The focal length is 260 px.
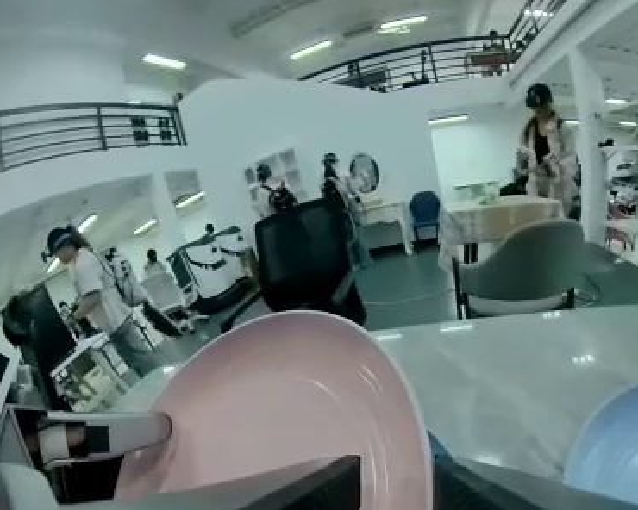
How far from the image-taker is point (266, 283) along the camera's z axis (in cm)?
133.9

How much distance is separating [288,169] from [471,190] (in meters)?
3.73

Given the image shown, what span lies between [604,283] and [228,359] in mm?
2598

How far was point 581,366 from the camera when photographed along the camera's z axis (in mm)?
159

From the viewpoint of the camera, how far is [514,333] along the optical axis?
0.25 m

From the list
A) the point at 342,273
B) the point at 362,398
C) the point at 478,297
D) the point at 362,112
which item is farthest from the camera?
the point at 362,112

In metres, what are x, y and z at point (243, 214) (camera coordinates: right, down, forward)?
(-1.216, -0.671, 4.509)

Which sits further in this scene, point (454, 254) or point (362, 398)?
point (454, 254)

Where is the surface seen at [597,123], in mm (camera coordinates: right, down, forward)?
(2677, -1681, 1773)

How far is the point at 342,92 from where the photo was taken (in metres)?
3.71

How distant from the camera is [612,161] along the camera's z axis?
5.760 feet

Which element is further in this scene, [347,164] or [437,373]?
[347,164]

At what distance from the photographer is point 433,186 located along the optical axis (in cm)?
359.6

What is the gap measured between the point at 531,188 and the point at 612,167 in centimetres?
162.2

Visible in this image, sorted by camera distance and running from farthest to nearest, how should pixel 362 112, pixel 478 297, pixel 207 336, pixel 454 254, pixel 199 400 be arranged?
1. pixel 362 112
2. pixel 207 336
3. pixel 454 254
4. pixel 478 297
5. pixel 199 400

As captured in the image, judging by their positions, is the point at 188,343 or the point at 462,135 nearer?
the point at 188,343

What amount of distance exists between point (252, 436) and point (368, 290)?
9.013 ft

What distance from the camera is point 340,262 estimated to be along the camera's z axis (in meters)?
1.18

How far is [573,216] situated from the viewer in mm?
1460

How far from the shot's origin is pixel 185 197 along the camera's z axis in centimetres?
505.7

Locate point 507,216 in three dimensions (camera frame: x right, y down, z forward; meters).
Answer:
(1.035, -0.283, 1.267)

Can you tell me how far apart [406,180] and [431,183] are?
373mm

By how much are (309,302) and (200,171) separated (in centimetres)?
427.6
